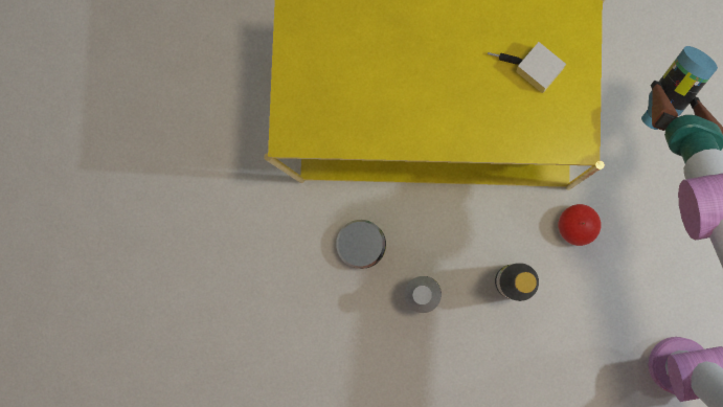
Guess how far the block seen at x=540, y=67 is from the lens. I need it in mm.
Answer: 1105 mm
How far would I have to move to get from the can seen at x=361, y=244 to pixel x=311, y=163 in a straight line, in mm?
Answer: 173 mm
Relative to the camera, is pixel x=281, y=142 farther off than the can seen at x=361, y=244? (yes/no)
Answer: no
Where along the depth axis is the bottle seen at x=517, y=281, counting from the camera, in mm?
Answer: 1162 mm
